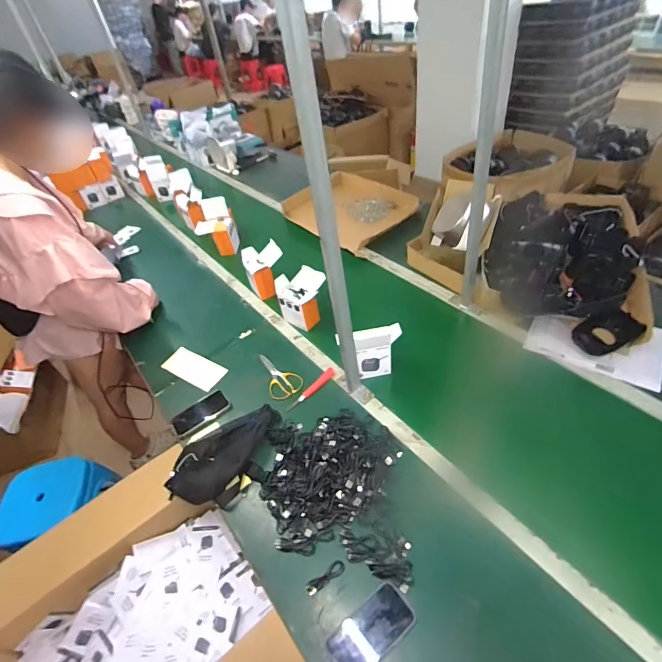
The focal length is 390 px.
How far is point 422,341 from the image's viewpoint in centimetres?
127.2

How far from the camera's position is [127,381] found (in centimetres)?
144.6

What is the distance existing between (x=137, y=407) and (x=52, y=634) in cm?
78.4

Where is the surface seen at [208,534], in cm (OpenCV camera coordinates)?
(-30.1, 50.0, 95.1)

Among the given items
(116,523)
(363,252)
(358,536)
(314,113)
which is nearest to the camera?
(314,113)

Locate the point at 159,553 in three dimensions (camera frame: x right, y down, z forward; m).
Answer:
(-0.400, 0.518, 0.902)

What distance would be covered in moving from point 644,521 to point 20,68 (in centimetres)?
198.5

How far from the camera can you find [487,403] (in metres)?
1.105

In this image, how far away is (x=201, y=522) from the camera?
3.179 feet

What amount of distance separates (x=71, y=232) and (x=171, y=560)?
877mm

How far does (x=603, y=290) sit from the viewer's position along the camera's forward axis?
965 millimetres

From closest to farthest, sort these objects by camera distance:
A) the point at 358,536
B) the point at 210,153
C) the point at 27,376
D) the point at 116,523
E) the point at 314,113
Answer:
the point at 314,113
the point at 358,536
the point at 116,523
the point at 27,376
the point at 210,153

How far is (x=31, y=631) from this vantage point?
82.4 cm

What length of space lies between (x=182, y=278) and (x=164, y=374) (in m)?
0.458

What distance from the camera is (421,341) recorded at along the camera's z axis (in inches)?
50.14

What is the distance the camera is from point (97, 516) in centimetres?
97.0

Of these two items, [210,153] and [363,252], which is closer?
[363,252]

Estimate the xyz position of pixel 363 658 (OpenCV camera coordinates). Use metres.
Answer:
(0.052, 0.519, 0.613)

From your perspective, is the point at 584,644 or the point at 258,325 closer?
the point at 584,644

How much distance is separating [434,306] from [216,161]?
5.702 ft

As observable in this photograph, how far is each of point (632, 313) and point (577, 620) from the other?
27.01 inches

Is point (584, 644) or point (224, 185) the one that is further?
point (224, 185)

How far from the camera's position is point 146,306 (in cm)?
128.9
